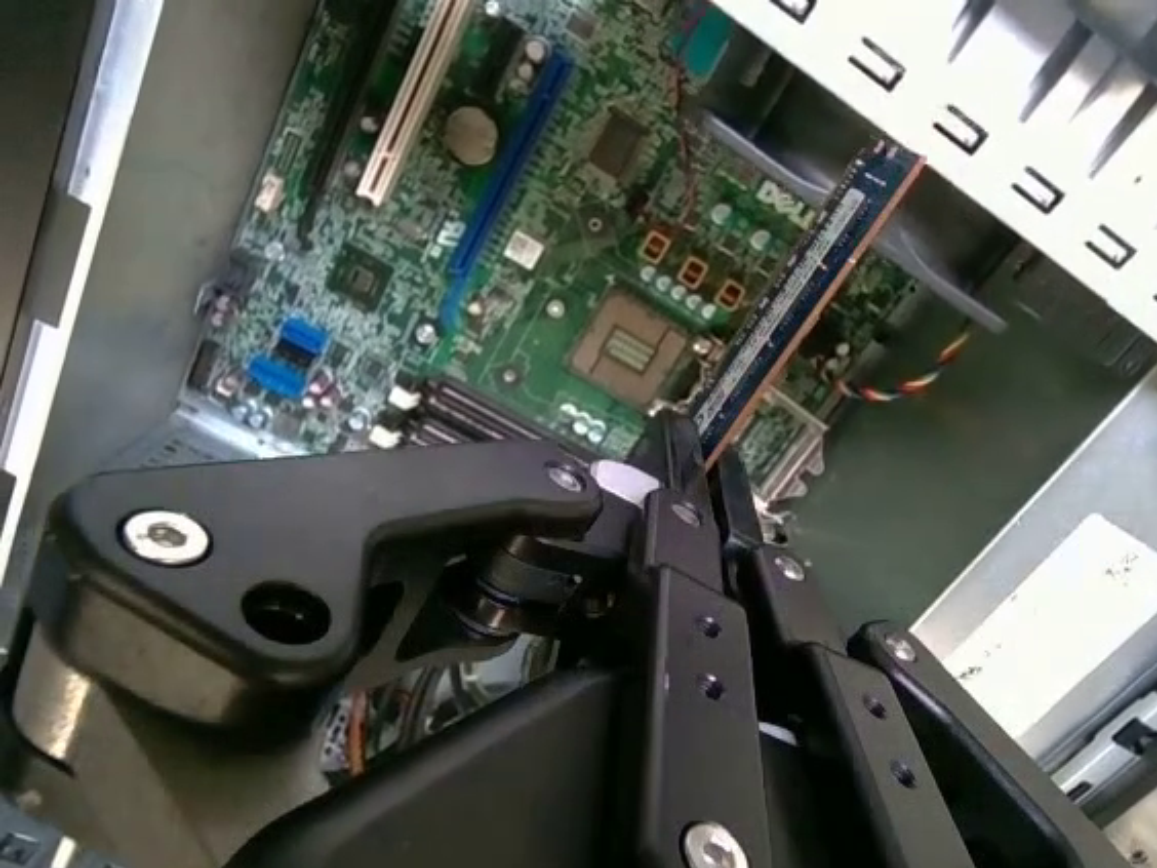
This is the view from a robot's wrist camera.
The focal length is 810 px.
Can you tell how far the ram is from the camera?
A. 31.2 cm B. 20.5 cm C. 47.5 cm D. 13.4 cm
D
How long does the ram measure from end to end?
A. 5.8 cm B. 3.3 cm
A
